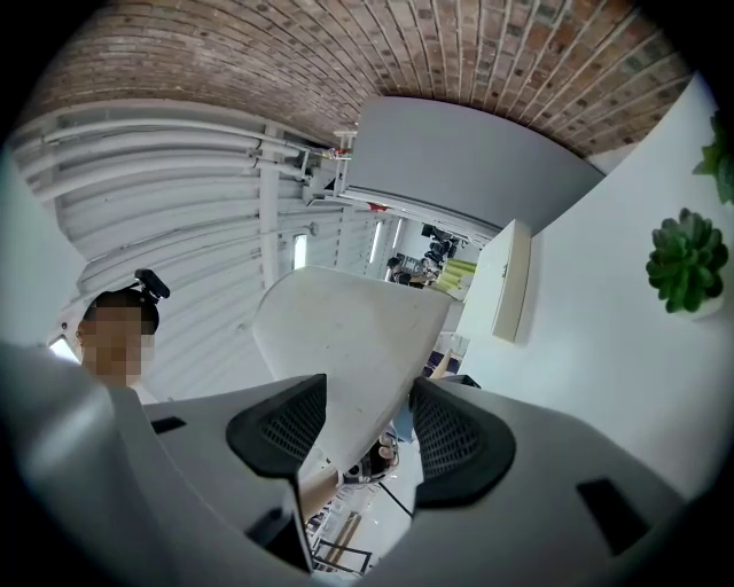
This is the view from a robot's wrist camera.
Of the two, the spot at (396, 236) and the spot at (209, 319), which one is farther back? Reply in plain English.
It's the spot at (396, 236).
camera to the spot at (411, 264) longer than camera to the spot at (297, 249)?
yes
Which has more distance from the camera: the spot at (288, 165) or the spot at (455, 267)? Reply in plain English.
The spot at (455, 267), it's more distant.
